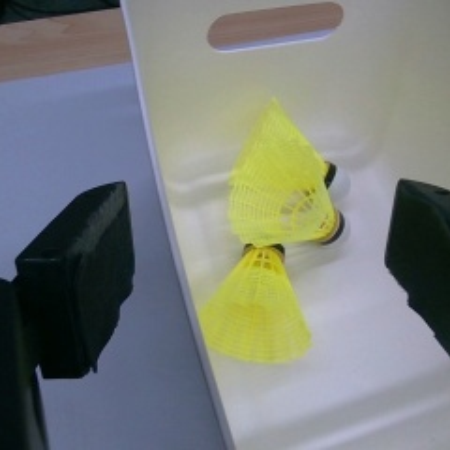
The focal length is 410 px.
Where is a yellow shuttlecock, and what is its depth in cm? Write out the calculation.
Pixel: (255, 330)
Opposite edges: (234, 266), (266, 363)
Size in pixels = sqrt((266 - 234)^2 + (363 - 266)^2) = 102 px
True size ≈ 6.3 cm
Depth = focal length * true size / size in pixels = 410 * 6.3 / 102 = 25.3 cm
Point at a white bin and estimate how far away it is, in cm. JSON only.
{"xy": [437, 96], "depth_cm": 24.6}
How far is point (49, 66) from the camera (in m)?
0.369
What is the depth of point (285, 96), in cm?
28.3
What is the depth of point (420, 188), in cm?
9.7
